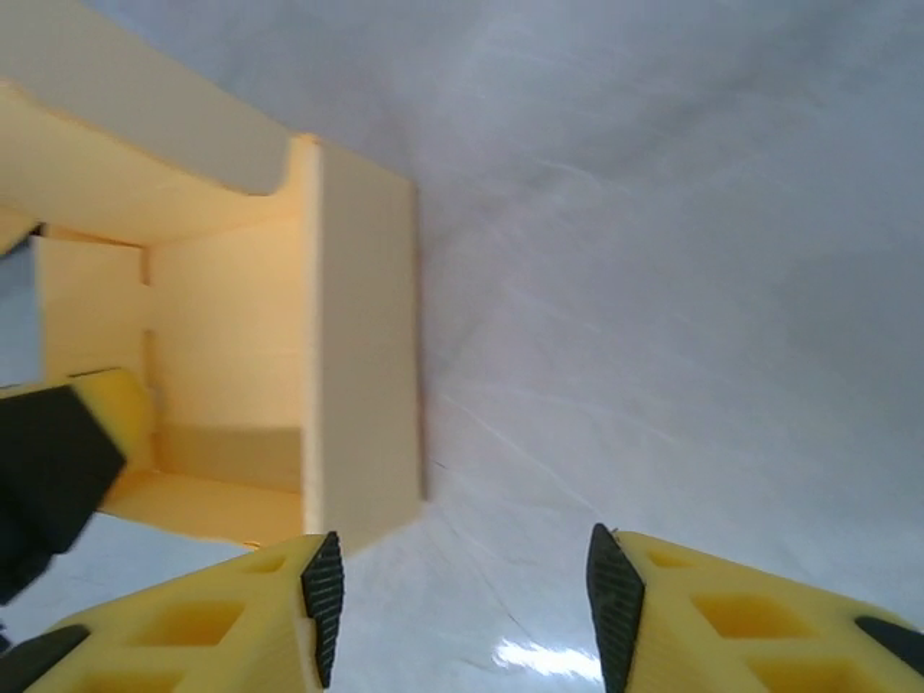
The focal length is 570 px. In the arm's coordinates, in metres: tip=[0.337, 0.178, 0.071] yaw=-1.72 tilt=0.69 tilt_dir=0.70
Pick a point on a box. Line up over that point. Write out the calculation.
Box: at (225, 256)
Going straight down, the gripper lands at: (590, 478)
Offset right in the image ≈ -0.141 m
Offset up in the image ≈ 0.068 m
Image right, in the arm's axes = (cos(yaw), sin(yaw)) = (cos(-1.72), sin(-1.72)) = (-0.149, -0.989)
Image up, in the arm's axes = (-sin(yaw), cos(yaw)) = (0.989, -0.149)
Move = offset right * image right + offset up * image up = -0.141 * (-0.149, -0.989) + 0.068 * (0.989, -0.149) = (0.088, 0.129) m
New position = tip + move = (0.337, 0.178) + (0.088, 0.129) = (0.425, 0.307) m
Length of the move = sqrt(0.088^2 + 0.129^2) = 0.156 m
Already lined up (within 0.02 m)? 0.156 >= 0.02, so no
